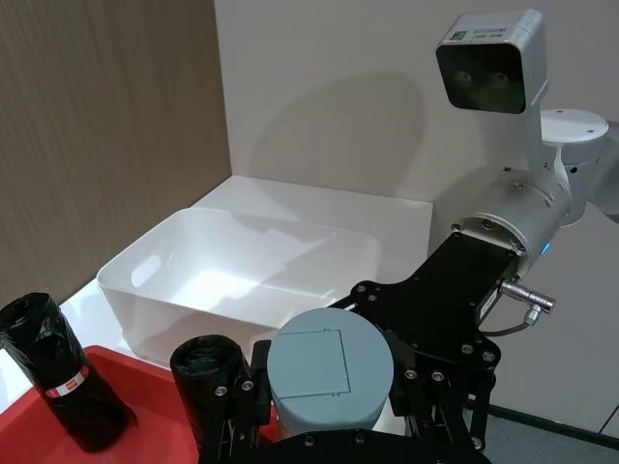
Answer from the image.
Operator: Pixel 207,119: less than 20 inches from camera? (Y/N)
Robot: N
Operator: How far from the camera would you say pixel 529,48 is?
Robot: 6.4 inches
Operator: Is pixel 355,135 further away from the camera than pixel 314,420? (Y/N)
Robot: Y
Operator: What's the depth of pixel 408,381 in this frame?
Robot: 6.1 inches
